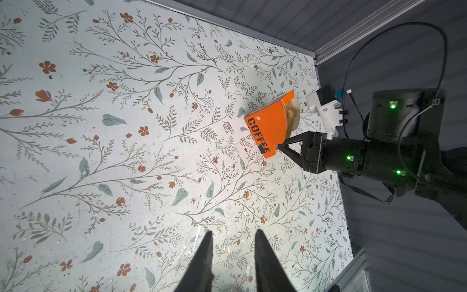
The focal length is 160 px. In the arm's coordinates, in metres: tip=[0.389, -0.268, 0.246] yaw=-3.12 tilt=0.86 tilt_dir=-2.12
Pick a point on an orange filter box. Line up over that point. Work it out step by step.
Orange filter box: pixel (268, 121)
Spot straight below the gripper: (161, 205)
Error right in the image ~ 0.193 m
Error up in the image ~ 0.159 m
Image right, in the arm's axes = (cos(yaw), sin(yaw)) = (cos(-3.12), sin(-3.12)) = (-1.000, -0.022)
Image up, in the arm's axes = (-sin(yaw), cos(yaw)) = (0.022, -1.000)
Move = error right * image right + error up * image up = 0.193 * (-1.000, -0.022) + 0.159 * (0.022, -1.000) = (-0.190, -0.163) m
Target = tip + move = (0.389, -0.268) + (-0.190, -0.163) = (0.199, -0.431) m
Length of the move = sqrt((-0.190)**2 + (-0.163)**2) = 0.250 m
Already lined up (within 0.02 m)? 0.250 >= 0.02, so no
